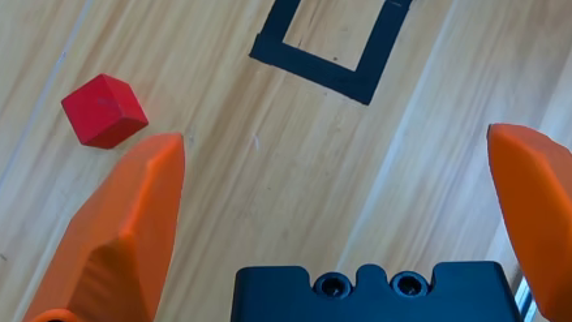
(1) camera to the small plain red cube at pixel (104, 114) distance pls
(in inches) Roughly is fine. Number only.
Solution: 15
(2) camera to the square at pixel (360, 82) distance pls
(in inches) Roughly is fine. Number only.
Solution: 15
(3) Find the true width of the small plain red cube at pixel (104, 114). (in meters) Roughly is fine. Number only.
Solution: 0.05
